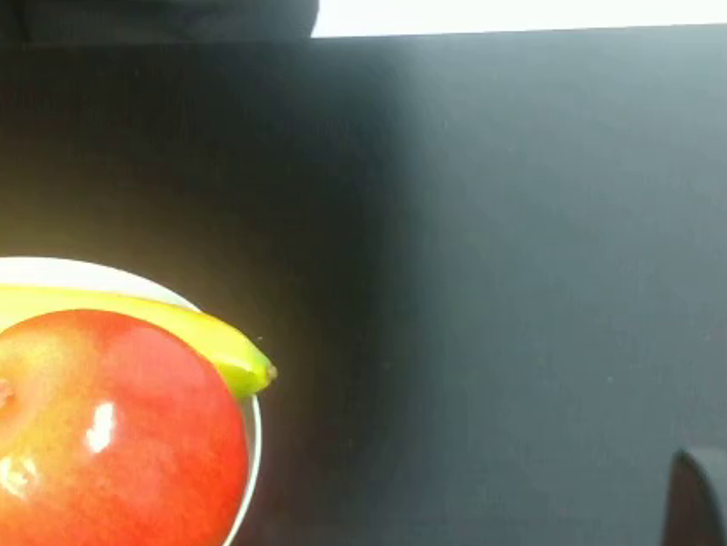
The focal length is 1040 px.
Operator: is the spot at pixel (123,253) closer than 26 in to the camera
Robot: Yes
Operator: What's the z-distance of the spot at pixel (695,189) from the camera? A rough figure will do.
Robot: 47 cm
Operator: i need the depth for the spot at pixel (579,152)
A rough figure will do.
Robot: 49 cm
